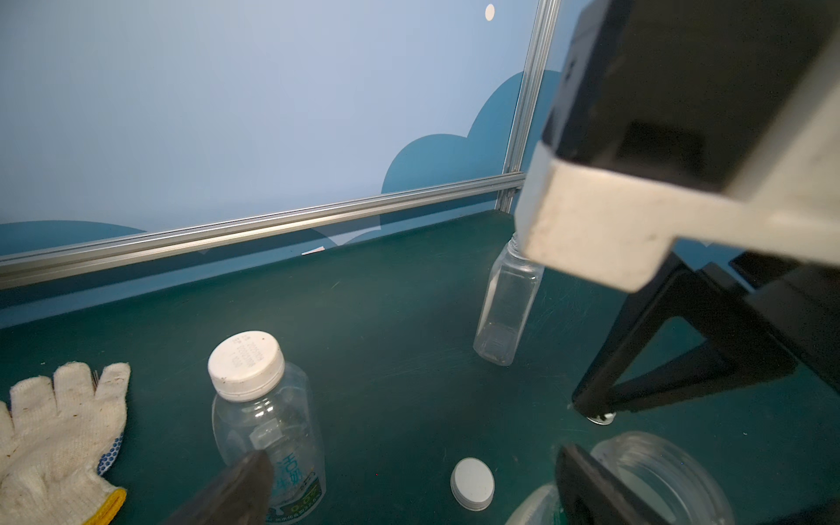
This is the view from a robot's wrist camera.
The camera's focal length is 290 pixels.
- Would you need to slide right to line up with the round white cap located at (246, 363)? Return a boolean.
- False
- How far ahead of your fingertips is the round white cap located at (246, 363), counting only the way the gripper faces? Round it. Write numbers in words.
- Six centimetres
